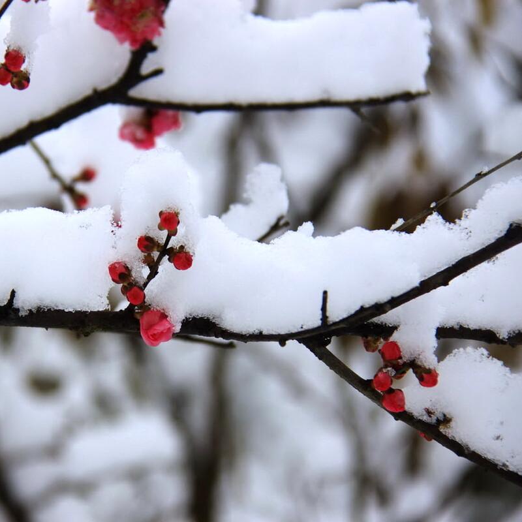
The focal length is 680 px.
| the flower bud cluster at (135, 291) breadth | 3.3 centimetres. |
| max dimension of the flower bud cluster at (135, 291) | 5.6 centimetres. |
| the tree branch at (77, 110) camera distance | 40.5 centimetres. |
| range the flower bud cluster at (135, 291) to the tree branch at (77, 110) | 15.8 centimetres. |
